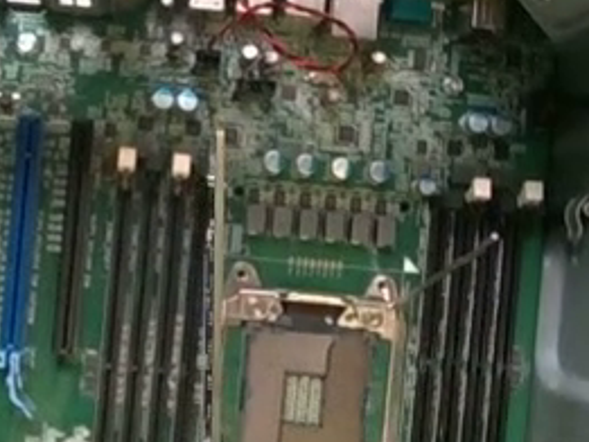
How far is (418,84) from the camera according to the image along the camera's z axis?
37.1 centimetres

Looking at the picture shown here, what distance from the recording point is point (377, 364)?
363 millimetres

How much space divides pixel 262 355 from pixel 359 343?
0.128 ft

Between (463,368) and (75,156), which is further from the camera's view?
(463,368)

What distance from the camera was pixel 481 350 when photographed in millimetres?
370

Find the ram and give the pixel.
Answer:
[217,348]

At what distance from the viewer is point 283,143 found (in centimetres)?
36.0

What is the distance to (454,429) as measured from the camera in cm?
36.8

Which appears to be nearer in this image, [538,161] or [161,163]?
[161,163]

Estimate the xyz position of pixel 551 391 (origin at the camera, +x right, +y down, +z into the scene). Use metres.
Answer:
(0.098, 0.066, 0.363)

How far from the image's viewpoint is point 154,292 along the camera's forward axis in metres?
0.35

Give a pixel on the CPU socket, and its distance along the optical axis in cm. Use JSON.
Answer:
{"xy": [305, 395], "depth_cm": 35.6}

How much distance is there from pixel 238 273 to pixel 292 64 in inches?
3.40

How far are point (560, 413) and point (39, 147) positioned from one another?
0.22m

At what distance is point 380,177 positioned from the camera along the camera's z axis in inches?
14.19

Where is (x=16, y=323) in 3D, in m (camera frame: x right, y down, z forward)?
(-0.106, 0.039, 0.328)

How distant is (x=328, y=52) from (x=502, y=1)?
0.07m

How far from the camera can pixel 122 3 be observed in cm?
35.0
